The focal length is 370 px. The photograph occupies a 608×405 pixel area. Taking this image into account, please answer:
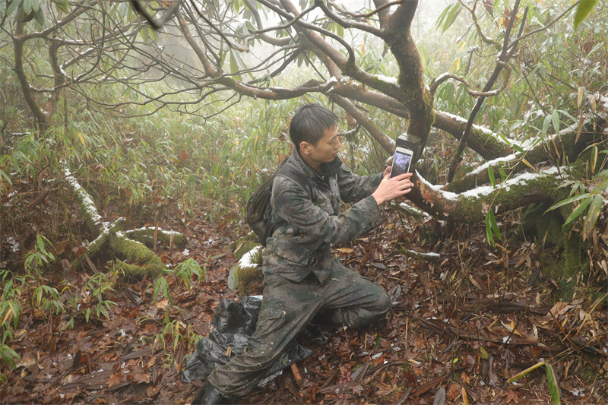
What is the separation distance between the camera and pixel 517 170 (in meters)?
2.77

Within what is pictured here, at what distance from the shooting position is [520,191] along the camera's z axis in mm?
2559

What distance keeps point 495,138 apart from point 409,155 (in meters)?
1.12

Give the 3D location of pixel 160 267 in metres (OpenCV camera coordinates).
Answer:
(-1.44, 0.66, 3.71)

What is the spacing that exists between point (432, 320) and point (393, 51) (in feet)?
5.70

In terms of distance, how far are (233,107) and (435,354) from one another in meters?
6.03

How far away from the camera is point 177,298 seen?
11.0ft

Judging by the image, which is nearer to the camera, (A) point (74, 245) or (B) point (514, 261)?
(B) point (514, 261)

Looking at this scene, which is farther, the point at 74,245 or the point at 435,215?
the point at 74,245

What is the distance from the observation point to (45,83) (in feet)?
17.9

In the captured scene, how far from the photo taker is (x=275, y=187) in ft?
7.77

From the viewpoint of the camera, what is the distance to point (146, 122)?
575 cm

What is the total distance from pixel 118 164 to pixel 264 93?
2146mm

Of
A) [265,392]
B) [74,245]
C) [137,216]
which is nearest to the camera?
[265,392]

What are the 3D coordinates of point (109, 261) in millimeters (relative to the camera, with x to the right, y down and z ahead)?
(-2053, 616, 3885)

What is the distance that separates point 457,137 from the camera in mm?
3117

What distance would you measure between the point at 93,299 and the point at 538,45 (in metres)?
4.50

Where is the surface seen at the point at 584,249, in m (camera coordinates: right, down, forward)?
(1.73, 0.29, 2.28)

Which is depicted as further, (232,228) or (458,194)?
(232,228)

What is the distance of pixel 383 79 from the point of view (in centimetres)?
276

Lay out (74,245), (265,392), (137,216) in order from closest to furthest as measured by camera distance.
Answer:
(265,392) → (74,245) → (137,216)

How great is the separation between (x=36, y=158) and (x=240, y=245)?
89.4 inches

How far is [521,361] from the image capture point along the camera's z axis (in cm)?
197
